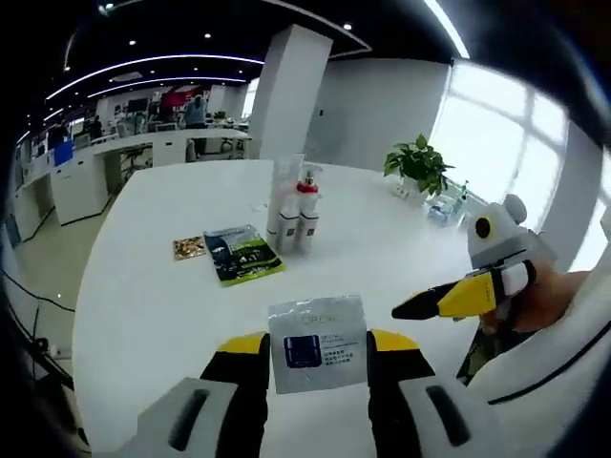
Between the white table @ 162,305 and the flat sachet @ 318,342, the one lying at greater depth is the white table.
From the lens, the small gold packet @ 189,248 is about 33.2cm away.
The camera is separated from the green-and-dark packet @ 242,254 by 35.3cm.
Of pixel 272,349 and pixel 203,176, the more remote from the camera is pixel 203,176.
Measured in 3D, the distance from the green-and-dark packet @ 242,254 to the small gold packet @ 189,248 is 11.0cm.
